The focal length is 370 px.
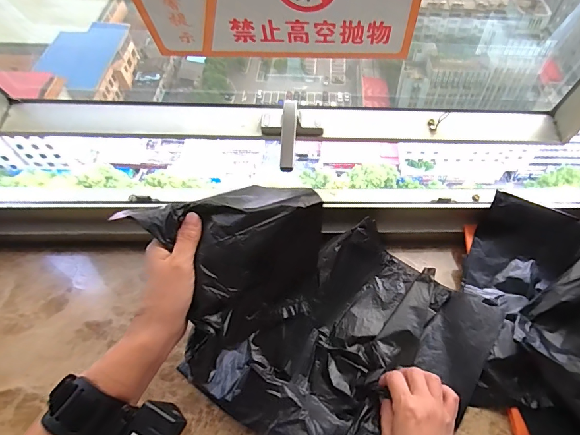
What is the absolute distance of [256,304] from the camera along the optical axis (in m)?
0.413

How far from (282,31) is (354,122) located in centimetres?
18.3

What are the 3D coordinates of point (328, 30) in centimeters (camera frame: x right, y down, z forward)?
(5.0, -23.4, 45.2)

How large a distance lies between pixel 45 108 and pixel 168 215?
403 millimetres

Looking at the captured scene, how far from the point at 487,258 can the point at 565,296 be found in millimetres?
105

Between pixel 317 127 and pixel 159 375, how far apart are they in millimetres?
381

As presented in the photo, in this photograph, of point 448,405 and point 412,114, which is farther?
point 412,114

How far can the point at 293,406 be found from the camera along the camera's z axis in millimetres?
403

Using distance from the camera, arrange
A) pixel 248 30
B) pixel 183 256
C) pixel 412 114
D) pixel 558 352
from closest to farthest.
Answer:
pixel 183 256 < pixel 558 352 < pixel 248 30 < pixel 412 114

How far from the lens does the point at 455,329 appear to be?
1.489 feet

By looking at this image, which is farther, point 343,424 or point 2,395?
point 2,395

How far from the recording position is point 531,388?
400mm

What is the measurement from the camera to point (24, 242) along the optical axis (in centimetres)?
57.6

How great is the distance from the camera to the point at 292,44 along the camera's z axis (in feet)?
1.562

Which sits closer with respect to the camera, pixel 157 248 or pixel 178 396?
pixel 157 248

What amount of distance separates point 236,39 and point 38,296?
41.3cm

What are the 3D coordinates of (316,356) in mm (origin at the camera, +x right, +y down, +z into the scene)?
(35, 167, 463)

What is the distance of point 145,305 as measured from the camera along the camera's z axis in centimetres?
33.4

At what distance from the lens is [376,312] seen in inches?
19.17

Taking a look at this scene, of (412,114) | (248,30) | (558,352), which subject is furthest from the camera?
(412,114)

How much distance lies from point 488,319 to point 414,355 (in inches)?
3.99

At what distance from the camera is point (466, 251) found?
498 millimetres

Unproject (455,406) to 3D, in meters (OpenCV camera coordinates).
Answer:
(0.177, 0.200, 0.387)
